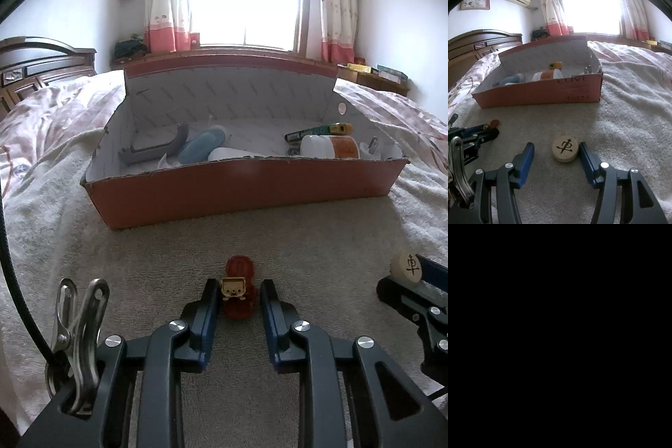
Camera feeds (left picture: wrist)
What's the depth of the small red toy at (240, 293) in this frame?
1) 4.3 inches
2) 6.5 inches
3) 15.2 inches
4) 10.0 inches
1
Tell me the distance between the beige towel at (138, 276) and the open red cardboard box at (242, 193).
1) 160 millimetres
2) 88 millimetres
2
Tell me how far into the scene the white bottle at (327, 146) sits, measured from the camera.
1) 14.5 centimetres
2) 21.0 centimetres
1
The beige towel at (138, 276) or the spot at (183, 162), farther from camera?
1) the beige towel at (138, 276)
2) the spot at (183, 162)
2
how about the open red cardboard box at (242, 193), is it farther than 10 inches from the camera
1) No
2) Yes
1
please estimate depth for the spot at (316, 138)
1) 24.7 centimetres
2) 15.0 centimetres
2
